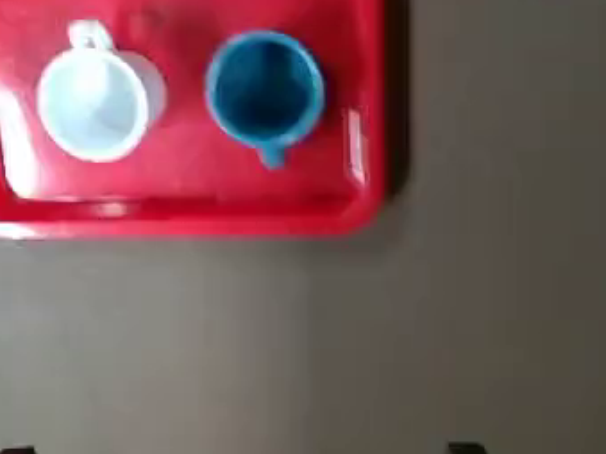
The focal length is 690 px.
### Suppose the blue cup located at [261, 81] leans over sideways onto the white cup located at [99, 90]. Which side of the blue cup located at [261, 81] should be propped, left or right, camera's view?
Left

### Which way must the camera pan, right or left, for the white cup located at [99, 90] to arrive at the middle of the frame?
Left

